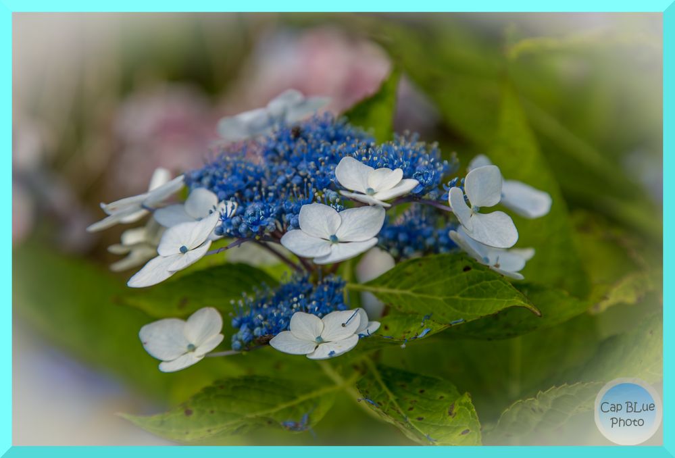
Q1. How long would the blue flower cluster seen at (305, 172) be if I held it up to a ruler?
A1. 3.3 inches

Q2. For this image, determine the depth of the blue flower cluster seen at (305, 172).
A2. 13.0 inches

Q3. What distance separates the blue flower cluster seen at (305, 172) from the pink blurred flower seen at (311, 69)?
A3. 11.1 inches

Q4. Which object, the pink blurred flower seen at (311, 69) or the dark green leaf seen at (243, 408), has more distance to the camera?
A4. The pink blurred flower

